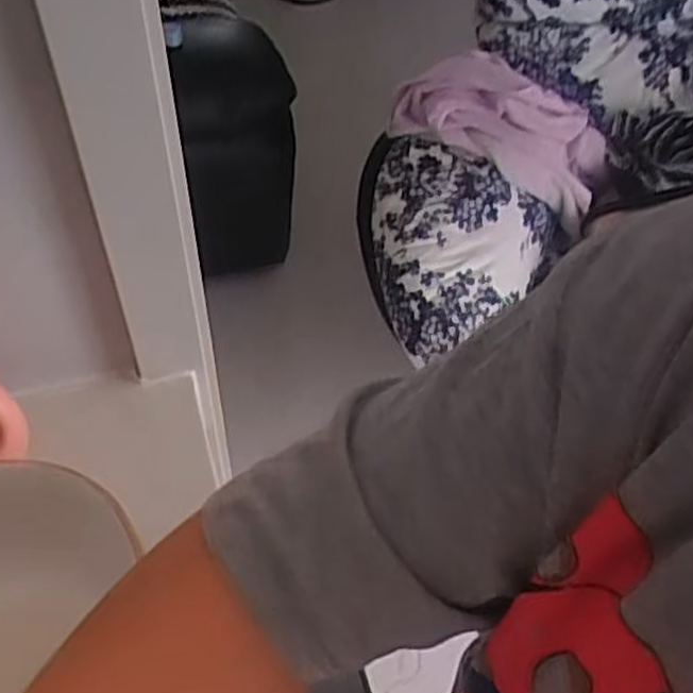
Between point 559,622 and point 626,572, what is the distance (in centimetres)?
3.2

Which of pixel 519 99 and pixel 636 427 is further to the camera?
pixel 519 99

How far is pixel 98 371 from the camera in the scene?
0.620 m

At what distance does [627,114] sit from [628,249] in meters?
1.325

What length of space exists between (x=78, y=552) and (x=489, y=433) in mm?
257

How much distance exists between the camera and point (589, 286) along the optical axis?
0.896ft

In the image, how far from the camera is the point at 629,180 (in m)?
1.408

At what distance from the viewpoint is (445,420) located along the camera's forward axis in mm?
296

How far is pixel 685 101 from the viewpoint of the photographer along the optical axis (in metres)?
1.469

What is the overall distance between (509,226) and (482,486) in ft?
3.657

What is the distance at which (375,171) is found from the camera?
140.3 cm

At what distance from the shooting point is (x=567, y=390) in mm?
264

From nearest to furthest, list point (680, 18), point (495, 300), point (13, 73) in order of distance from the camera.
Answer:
point (13, 73) < point (495, 300) < point (680, 18)

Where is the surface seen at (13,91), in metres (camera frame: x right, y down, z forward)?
(-0.170, -0.129, 0.429)

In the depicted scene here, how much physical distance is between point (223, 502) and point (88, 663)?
78 mm

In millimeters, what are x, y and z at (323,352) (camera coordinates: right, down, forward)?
(-47, 12, 1729)

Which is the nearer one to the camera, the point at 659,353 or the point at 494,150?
the point at 659,353

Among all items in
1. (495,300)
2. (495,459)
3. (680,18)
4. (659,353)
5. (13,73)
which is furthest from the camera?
(680,18)

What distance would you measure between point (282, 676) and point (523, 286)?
1.065 meters

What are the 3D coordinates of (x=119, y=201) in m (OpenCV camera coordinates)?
(-0.139, -0.089, 0.515)

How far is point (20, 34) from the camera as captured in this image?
39.2cm

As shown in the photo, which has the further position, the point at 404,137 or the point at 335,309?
the point at 335,309

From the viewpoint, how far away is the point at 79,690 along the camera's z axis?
306 mm
